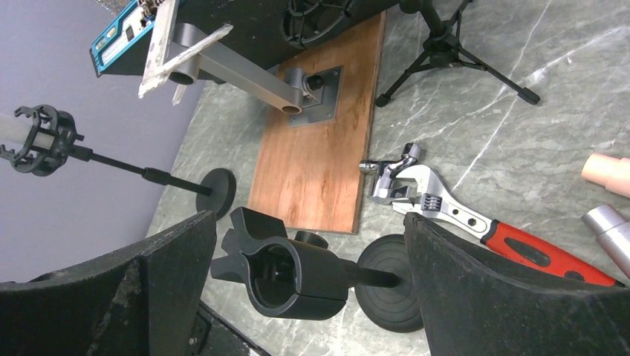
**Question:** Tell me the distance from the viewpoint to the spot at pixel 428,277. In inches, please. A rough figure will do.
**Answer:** 4 inches

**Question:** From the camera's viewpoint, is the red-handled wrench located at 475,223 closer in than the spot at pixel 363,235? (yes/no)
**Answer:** Yes

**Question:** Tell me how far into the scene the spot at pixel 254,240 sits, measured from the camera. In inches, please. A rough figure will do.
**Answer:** 8 inches

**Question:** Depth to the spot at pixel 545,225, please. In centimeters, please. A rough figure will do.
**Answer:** 31 centimeters

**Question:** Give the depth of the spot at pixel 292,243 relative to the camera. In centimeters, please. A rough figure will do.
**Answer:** 18 centimeters

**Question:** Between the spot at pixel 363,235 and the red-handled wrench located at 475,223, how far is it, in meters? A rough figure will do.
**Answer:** 0.14 meters

